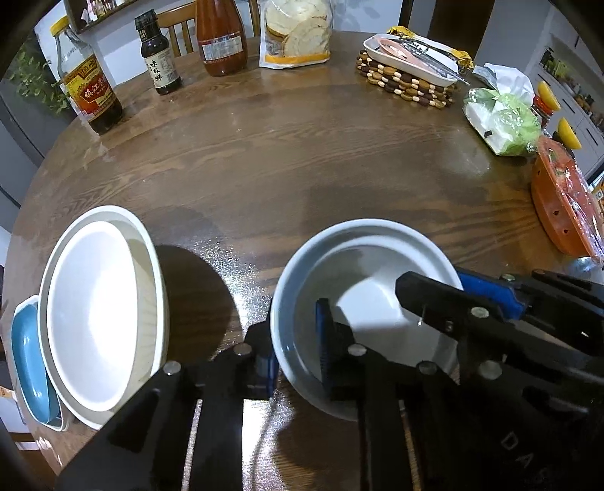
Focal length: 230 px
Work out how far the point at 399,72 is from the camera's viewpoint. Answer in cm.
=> The depth is 23.0 cm.
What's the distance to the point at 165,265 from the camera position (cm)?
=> The depth is 15.6 cm.
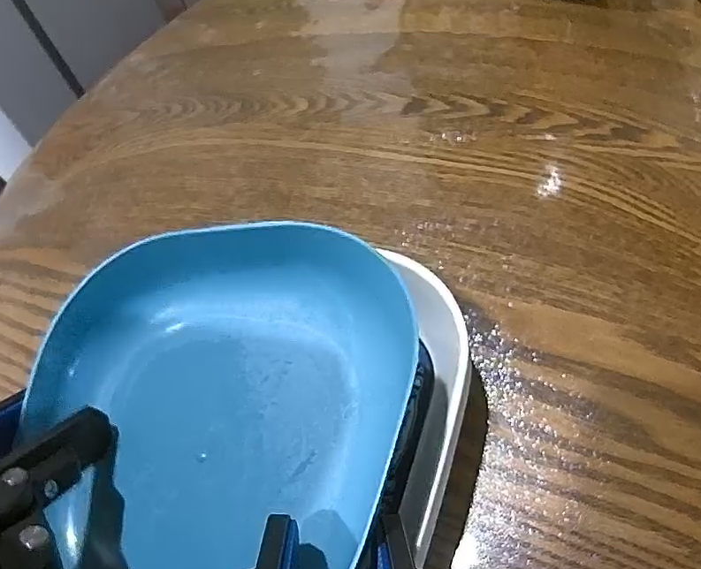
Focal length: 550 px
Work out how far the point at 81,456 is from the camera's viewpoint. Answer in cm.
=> The depth is 14.8 cm.
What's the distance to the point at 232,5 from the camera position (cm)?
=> The depth is 44.0 cm.
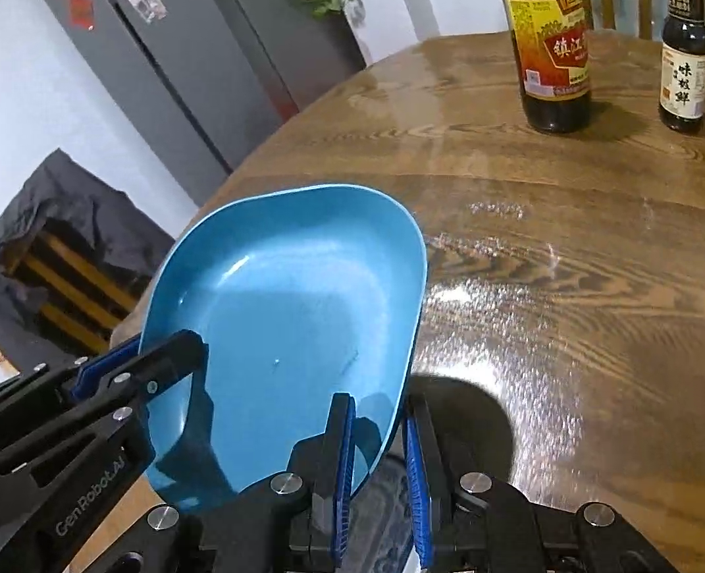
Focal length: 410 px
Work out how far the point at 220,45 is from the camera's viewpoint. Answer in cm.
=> The depth is 96.3 cm.
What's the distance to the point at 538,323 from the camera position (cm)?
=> The depth is 21.6 cm.
